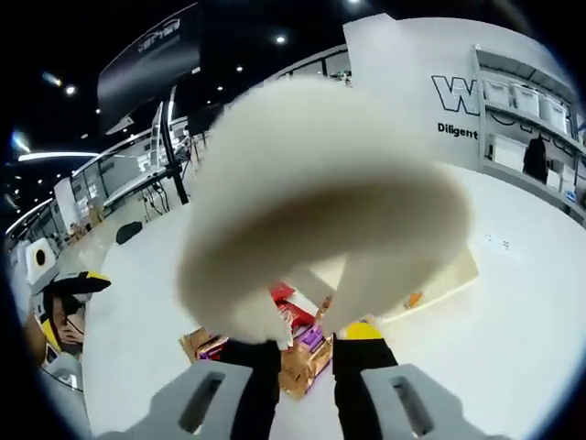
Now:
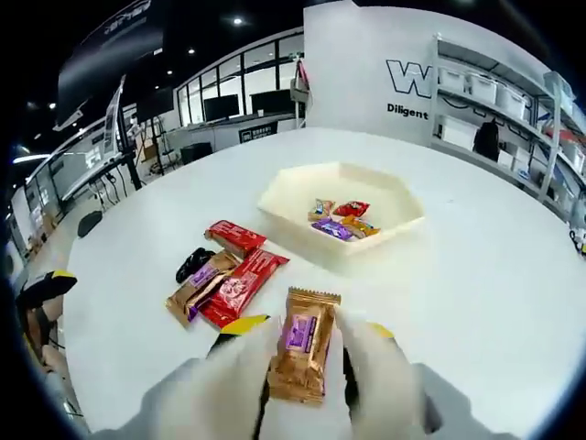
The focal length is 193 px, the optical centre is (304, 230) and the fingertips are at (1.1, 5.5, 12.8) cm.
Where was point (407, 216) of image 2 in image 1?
[463, 277]
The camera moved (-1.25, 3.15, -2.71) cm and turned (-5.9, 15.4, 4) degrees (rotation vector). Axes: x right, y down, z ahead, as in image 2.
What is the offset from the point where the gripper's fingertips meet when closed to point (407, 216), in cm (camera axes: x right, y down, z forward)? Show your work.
In image 1: (463, 277)
Lens distortion: too large to triangulate
Depth by eye ≈ 22.1 cm
Right of the camera ≈ 13.2 cm
Down from the camera ≈ -1.8 cm
From the fingertips = (right, down, depth) − fingertips = (13.2, -1.8, 22.1) − (1.1, 5.5, 12.8) = (12.1, -7.3, 9.3) cm
Is that point where the fingertips would close? no
